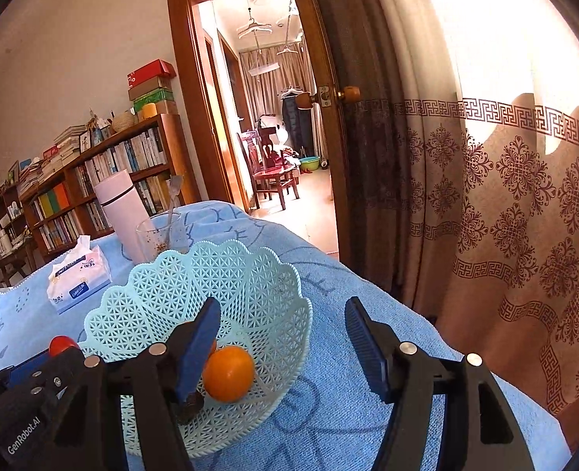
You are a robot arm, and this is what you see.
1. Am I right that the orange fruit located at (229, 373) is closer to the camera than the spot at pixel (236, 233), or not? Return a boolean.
True
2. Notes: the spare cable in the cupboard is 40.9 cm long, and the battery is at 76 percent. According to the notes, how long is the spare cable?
The spare cable is 40.9 cm long.
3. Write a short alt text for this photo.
A gripper reaches towards a mint-coloured basket of fruit on a blue-covered table in a room with bookshelves.
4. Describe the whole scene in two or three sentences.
A pale mint basket with fruit in it lies tipped towards the camera on a table with a blue cloth, with black gripper parts in the foreground. Shelves full of books stand on the left, and a patterned brown and cream curtain hangs on the right. An open doorway in the middle shows another room with a reddish wooden chair.
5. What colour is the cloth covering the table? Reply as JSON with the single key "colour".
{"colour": "blue"}
